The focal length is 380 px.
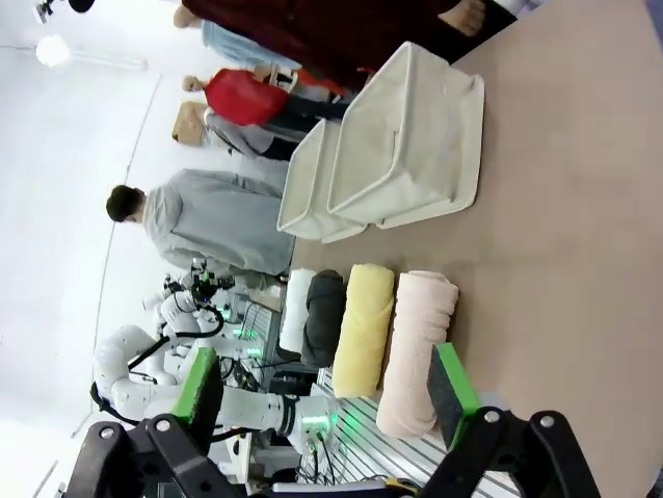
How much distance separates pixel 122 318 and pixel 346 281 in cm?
453.4

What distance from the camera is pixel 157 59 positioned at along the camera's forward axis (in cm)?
422.1

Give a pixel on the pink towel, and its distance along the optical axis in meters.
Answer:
(415, 347), 0.445 meters

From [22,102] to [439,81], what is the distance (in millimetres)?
5810

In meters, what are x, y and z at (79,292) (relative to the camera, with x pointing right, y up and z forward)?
(-3.252, -0.550, 4.093)

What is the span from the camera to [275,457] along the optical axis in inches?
82.22

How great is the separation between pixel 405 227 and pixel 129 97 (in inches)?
204.08

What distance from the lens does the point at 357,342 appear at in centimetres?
59.3

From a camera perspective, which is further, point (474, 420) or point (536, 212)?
point (536, 212)

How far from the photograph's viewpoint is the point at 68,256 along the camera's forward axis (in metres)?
4.045

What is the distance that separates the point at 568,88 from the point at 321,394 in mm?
1080

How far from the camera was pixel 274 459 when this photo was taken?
208.7 centimetres

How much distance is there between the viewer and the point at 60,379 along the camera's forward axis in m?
3.833

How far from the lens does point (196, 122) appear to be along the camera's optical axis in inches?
188.21

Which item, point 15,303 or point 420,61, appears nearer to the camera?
point 420,61

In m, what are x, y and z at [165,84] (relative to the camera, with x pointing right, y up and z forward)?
(-2.323, 2.312, 4.607)

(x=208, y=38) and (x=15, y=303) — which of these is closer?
(x=208, y=38)

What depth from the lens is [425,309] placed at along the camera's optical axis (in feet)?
1.488
